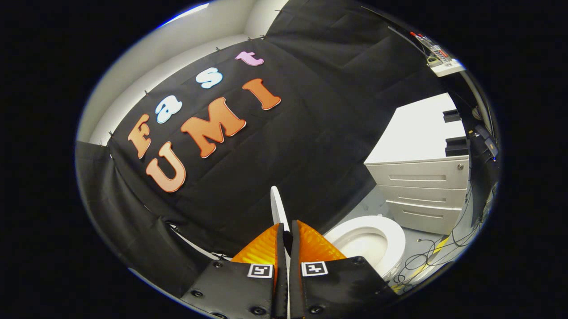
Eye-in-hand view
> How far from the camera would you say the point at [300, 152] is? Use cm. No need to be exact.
110 centimeters.
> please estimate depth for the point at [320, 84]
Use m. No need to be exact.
1.10 meters from the camera.
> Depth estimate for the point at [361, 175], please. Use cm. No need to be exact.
Approximately 128 centimeters.
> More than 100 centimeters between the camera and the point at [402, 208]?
No.
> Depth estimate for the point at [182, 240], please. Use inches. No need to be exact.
It's 30 inches away.
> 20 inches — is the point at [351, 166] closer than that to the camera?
No.
